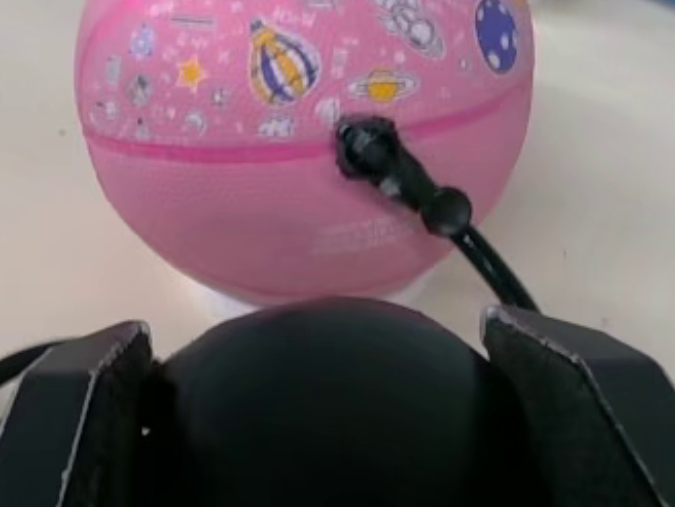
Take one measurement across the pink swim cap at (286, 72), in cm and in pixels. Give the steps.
Physical size ≈ 16.7 cm
Edges: (76, 88), (532, 54)
Apparent size = √((532 − 76)² + (88 − 54)²) = 457 px
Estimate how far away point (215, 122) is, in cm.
25.9
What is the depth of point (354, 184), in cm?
26.0
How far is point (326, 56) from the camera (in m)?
0.250
